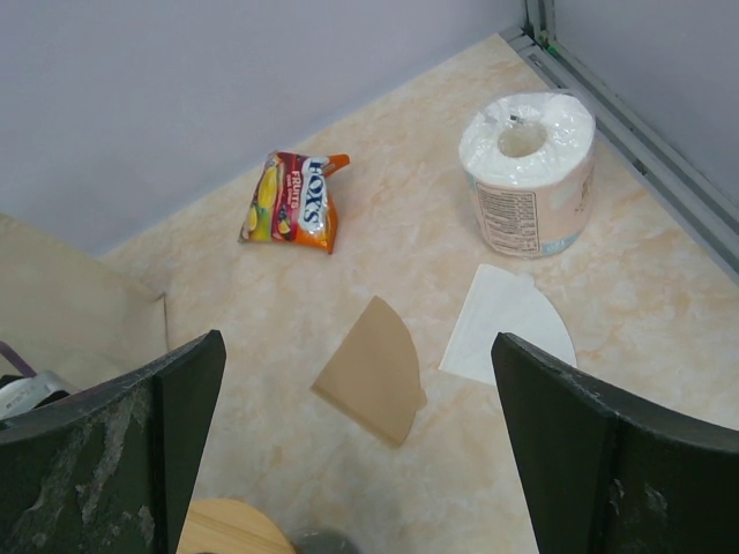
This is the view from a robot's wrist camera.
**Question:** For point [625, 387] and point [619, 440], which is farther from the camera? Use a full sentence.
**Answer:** Of point [625, 387] and point [619, 440], the more distant from the viewpoint is point [625, 387].

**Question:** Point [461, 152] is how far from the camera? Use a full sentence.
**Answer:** Relative to the camera, point [461, 152] sits at a depth of 385 millimeters.

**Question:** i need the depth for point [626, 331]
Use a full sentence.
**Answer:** The distance from the camera to point [626, 331] is 371 millimeters.

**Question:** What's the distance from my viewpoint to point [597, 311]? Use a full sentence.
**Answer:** Point [597, 311] sits 389 millimeters from the camera.

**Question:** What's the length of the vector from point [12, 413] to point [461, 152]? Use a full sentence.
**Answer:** distance from point [12, 413] to point [461, 152] is roughly 388 millimeters

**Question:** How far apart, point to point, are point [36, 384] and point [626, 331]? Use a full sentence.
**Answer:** The vector from point [36, 384] to point [626, 331] has a length of 454 millimeters.

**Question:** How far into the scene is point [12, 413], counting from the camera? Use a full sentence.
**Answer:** In camera coordinates, point [12, 413] has a depth of 307 millimeters.

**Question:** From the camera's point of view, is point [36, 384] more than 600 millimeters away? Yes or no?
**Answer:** No.

